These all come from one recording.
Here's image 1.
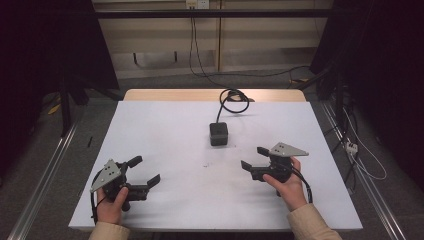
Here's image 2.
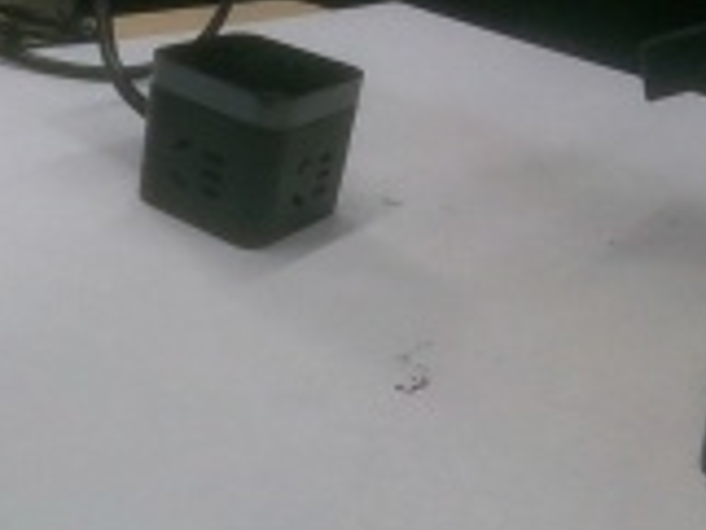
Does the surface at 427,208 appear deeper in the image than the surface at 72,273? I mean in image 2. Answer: yes
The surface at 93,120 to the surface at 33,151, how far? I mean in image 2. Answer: 4.8 cm
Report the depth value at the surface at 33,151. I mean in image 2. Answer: 37.4 cm
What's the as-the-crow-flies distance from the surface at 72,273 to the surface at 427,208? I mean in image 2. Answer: 15.9 cm
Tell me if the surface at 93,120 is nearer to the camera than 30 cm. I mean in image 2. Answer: no
